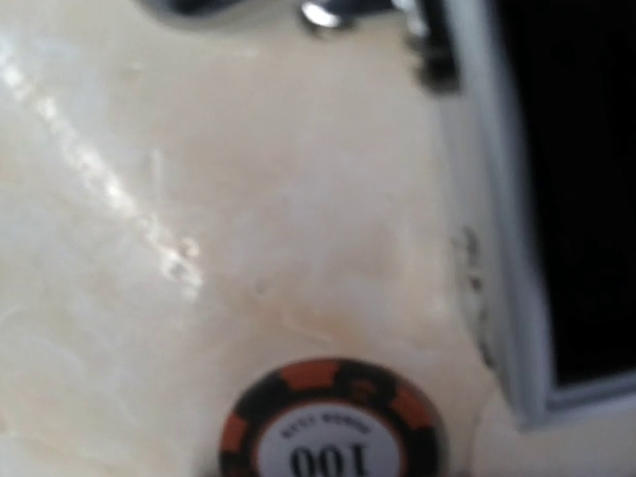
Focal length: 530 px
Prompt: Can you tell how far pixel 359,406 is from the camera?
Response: Approx. 9 cm.

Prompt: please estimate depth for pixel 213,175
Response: Approx. 8 cm.

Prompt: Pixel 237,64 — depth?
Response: Approx. 8 cm.

